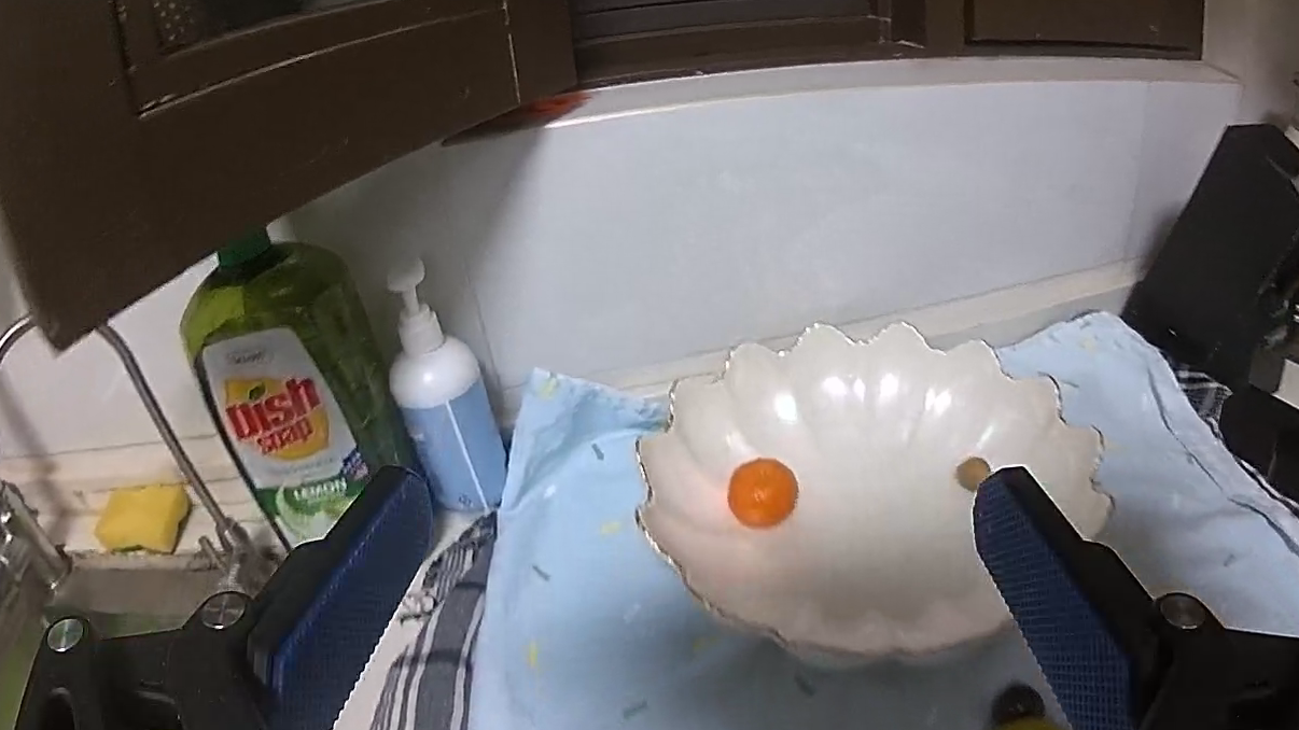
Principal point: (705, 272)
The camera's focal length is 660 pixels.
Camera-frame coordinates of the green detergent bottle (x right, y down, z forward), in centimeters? (-22.1, 3.6, 29.7)
